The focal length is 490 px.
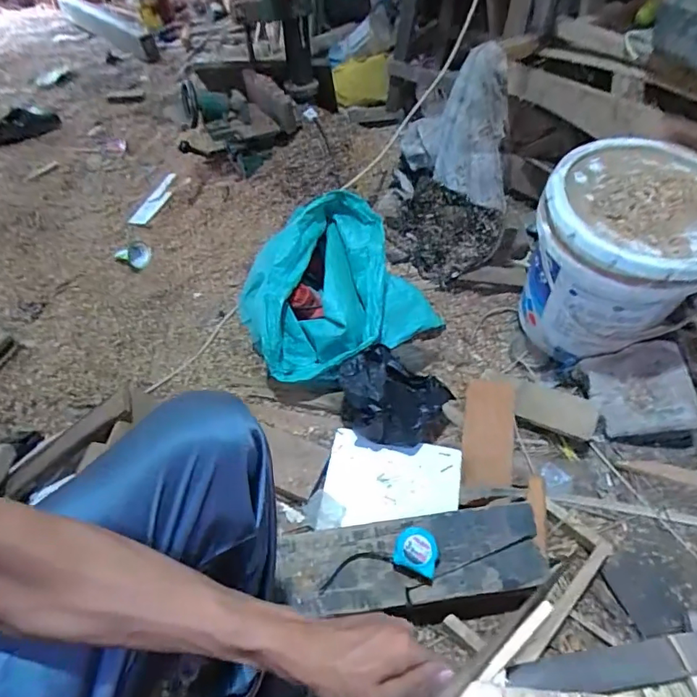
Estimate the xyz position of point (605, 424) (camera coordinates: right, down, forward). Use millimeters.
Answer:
(472, 140, 903)

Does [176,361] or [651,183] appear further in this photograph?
[176,361]

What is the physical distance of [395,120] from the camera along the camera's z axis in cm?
154.9

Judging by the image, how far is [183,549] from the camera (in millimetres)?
393

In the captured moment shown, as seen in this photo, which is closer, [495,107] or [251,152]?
[495,107]

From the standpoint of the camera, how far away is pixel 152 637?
328mm

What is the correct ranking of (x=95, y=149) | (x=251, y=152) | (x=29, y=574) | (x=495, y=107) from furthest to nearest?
(x=95, y=149) > (x=251, y=152) > (x=495, y=107) > (x=29, y=574)

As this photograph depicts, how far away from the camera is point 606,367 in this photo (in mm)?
963

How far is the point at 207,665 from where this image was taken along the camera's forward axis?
55.2 centimetres

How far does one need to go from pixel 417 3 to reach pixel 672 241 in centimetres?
126.1

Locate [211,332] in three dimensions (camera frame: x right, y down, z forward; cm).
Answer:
(-31.4, -3.7, 112.2)

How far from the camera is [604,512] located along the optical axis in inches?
32.42

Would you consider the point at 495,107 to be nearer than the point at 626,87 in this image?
No

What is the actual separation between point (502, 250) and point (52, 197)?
1.341 meters

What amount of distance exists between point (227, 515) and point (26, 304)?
104.3cm

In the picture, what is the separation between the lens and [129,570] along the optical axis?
0.332 meters

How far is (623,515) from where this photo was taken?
821mm

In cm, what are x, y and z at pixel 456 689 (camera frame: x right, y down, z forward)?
(7.5, 23.6, 34.0)

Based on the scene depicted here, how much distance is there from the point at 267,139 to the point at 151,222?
39.8 centimetres

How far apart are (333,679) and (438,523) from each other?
416mm

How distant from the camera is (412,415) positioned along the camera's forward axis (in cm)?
82.6

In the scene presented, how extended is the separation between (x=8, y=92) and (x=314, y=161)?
63.09 inches

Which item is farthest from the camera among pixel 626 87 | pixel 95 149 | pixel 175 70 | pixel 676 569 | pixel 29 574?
pixel 175 70
